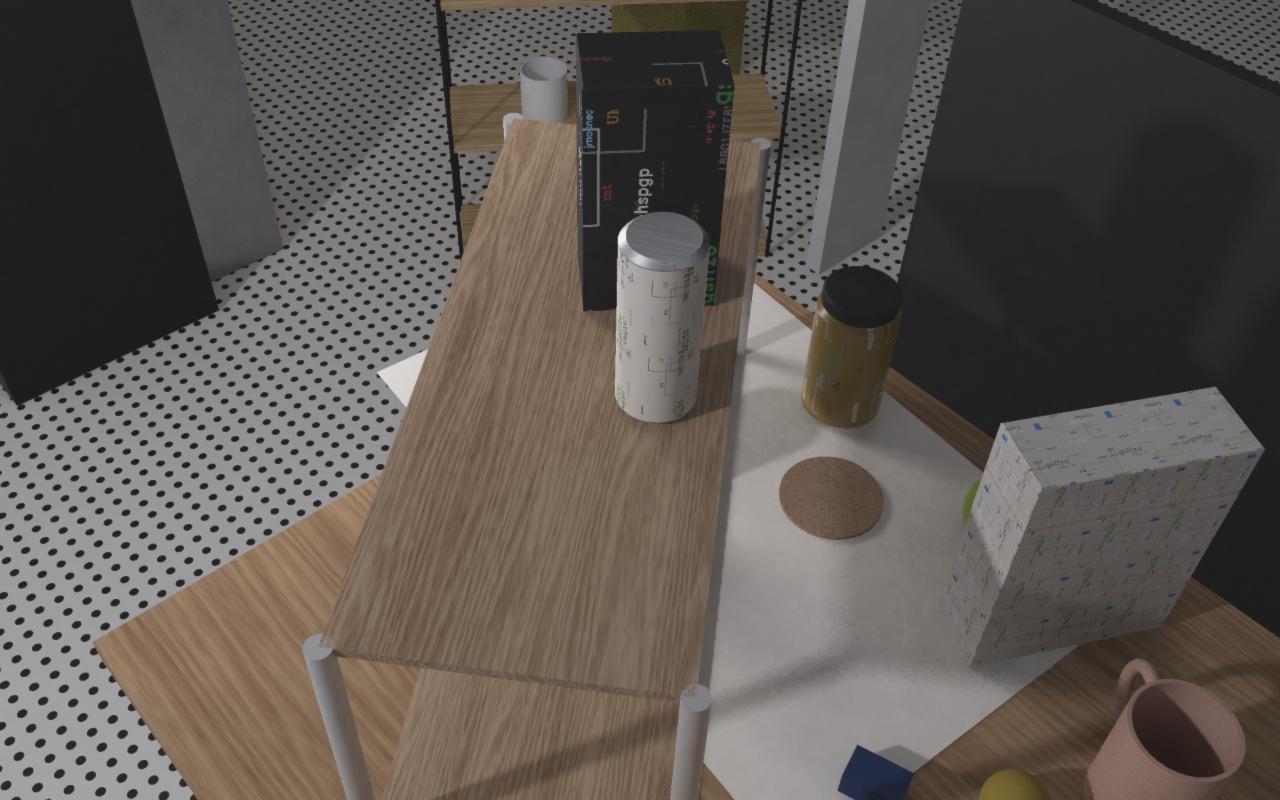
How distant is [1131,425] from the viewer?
0.841m

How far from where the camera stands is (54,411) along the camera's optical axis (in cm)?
233.9

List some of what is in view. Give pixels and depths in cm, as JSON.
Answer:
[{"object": "box", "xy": [1093, 522], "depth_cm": 84.4}, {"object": "jar", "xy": [851, 346], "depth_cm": 104.3}]

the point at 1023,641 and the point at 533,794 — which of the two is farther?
the point at 1023,641

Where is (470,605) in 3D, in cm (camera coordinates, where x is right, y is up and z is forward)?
(-9.5, -11.5, 69.6)

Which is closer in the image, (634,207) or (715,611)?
(634,207)

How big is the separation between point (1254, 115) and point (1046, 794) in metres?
0.664

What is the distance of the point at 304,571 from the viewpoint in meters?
0.997

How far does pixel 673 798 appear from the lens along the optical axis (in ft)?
2.405

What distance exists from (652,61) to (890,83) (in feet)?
5.863

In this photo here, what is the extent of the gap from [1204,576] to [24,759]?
1652 millimetres

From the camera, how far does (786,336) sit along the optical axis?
3.952 ft

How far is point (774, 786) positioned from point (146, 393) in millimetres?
1845

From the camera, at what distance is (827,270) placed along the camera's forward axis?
2691 millimetres

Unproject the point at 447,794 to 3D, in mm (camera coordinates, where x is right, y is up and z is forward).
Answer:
(-133, -272, 860)

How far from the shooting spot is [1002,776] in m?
0.844

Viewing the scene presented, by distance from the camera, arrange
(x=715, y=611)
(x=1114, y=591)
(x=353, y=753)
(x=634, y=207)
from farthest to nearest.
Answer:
(x=715, y=611) > (x=1114, y=591) > (x=634, y=207) > (x=353, y=753)

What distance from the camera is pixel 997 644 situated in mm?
935
